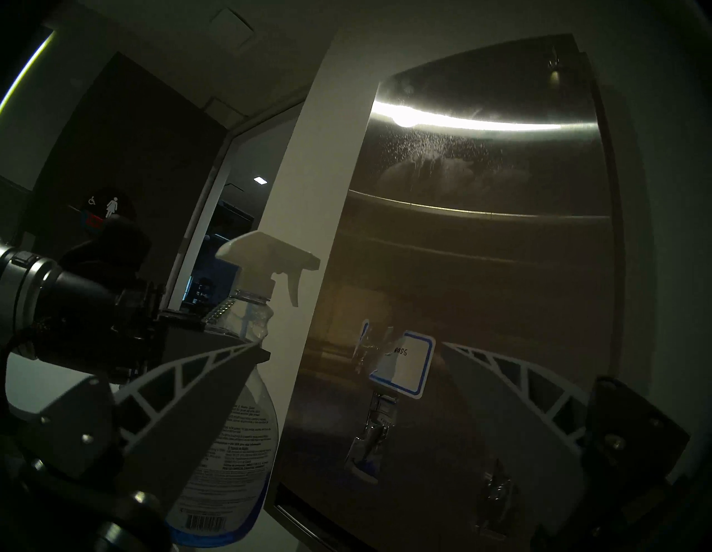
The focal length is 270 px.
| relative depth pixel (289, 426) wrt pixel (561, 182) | 91 mm |
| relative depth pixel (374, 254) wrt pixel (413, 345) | 63 mm |
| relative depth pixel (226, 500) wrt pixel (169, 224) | -1409 mm |
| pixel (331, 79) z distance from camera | 649 mm |
